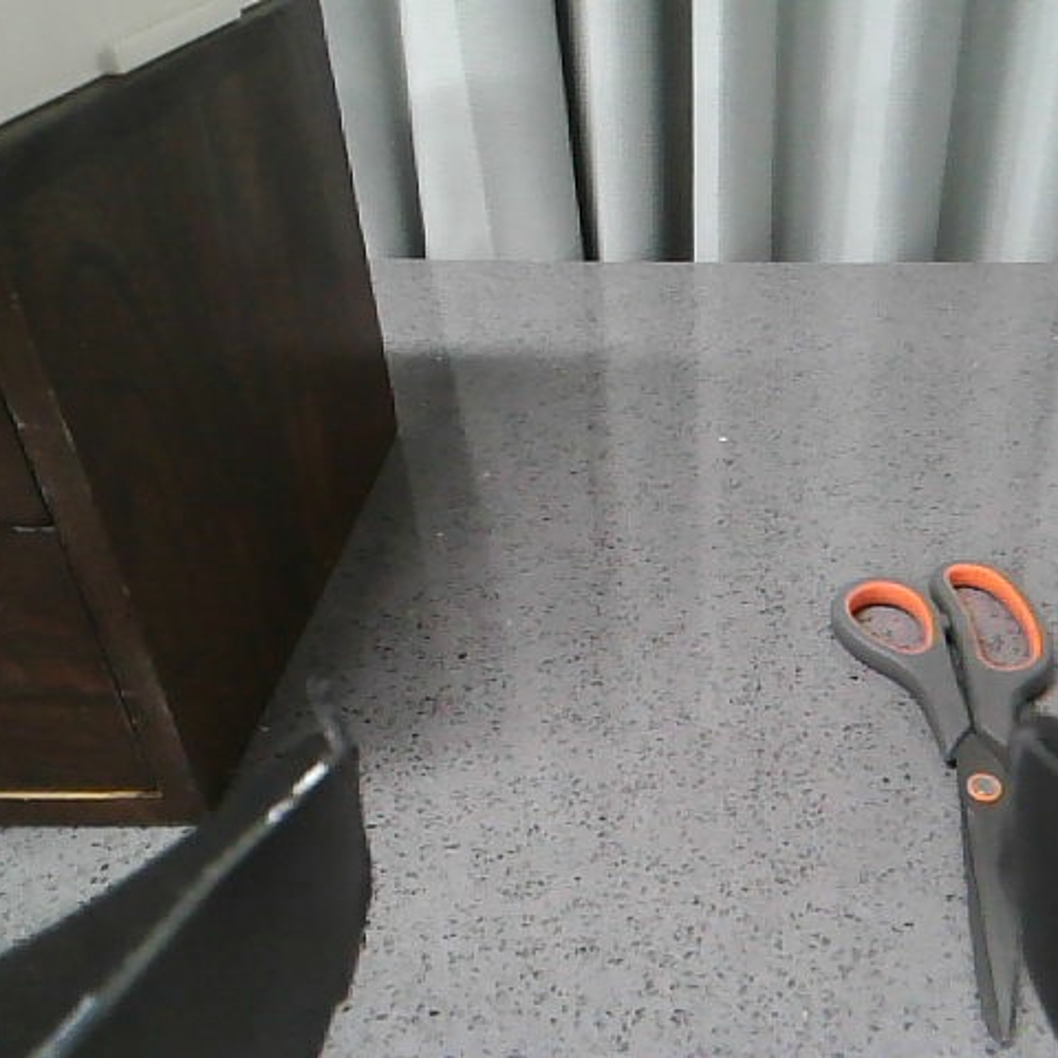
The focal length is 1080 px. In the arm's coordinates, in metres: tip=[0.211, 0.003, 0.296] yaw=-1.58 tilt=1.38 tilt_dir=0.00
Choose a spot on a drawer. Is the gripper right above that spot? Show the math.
Drawer: at (51, 732)
Going straight down, the gripper lands: below the image
Error right in the image ≈ -0.190 m
Error up in the image ≈ 0.158 m
Image right, in the arm's axes = (cos(yaw), sin(yaw)) = (cos(-1.58), sin(-1.58)) = (-0.009, -1.000)
Image up, in the arm's axes = (-sin(yaw), cos(yaw)) = (1.000, -0.009)
Move = error right × image right + error up × image up = -0.190 × (-0.009, -1.000) + 0.158 × (1.000, -0.009) = (0.160, 0.189) m
Goal = tip + move = (0.211, 0.003) + (0.160, 0.189) = (0.371, 0.192) m
Length of the move = √(0.160² + 0.189²) = 0.248 m
Lined up (within 0.02 m)? 0.248 ≥ 0.02, so no
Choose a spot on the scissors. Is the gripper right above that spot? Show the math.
Scissors: at (973, 695)
Going straight down, the gripper lands: below the image
Error right in the image ≈ 0.094 m
Error up in the image ≈ 0.199 m
Image right, in the arm's axes = (cos(yaw), sin(yaw)) = (cos(-1.58), sin(-1.58)) = (-0.009, -1.000)
Image up, in the arm's axes = (-sin(yaw), cos(yaw)) = (1.000, -0.009)
Move = error right × image right + error up × image up = 0.094 × (-0.009, -1.000) + 0.199 × (1.000, -0.009) = (0.198, -0.096) m
Goal = tip + move = (0.211, 0.003) + (0.198, -0.096) = (0.409, -0.093) m
Length of the move = √(0.198² + (-0.096)²) = 0.220 m
Lined up (within 0.02 m)? 0.220 ≥ 0.02, so no
